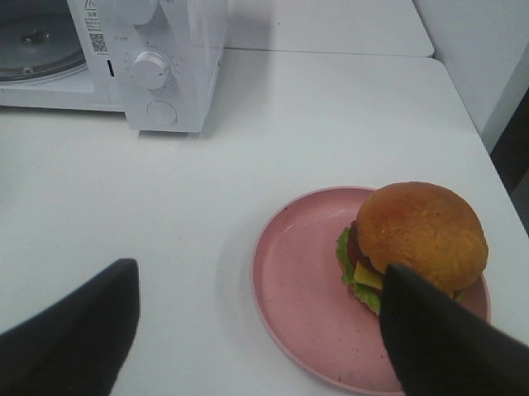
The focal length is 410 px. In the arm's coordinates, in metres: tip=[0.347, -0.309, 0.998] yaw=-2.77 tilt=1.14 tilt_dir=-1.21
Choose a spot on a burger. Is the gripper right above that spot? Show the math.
Burger: pixel (417, 235)
Spot straight below the gripper: below the image
Gap right in the image ≈ 0.122 m
Gap up in the image ≈ 0.126 m
Image right, in the arm's axes = (cos(yaw), sin(yaw)) = (cos(-2.77), sin(-2.77)) = (-0.932, -0.363)
Image up, in the arm's axes = (-sin(yaw), cos(yaw)) = (0.363, -0.932)
Move = gap right × image right + gap up × image up = 0.122 × (-0.932, -0.363) + 0.126 × (0.363, -0.932) = (-0.068, -0.162) m
Target = tip + move = (0.347, -0.309) + (-0.068, -0.162) = (0.279, -0.471) m
Length of the move = √((-0.068)² + (-0.162)²) = 0.176 m
Lined up (within 0.02 m)? 0.176 ≥ 0.02, so no
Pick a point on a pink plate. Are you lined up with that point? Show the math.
Pink plate: pixel (297, 281)
Spot straight below the gripper: below the image
Gap right in the image ≈ 0.043 m
Gap up in the image ≈ 0.139 m
Image right, in the arm's axes = (cos(yaw), sin(yaw)) = (cos(-2.77), sin(-2.77)) = (-0.932, -0.363)
Image up, in the arm's axes = (-sin(yaw), cos(yaw)) = (0.363, -0.932)
Move = gap right × image right + gap up × image up = 0.043 × (-0.932, -0.363) + 0.139 × (0.363, -0.932) = (0.010, -0.145) m
Target = tip + move = (0.347, -0.309) + (0.010, -0.145) = (0.357, -0.454) m
Length of the move = √(0.010² + (-0.145)²) = 0.145 m
Lined up (within 0.02 m)? 0.145 ≥ 0.02, so no
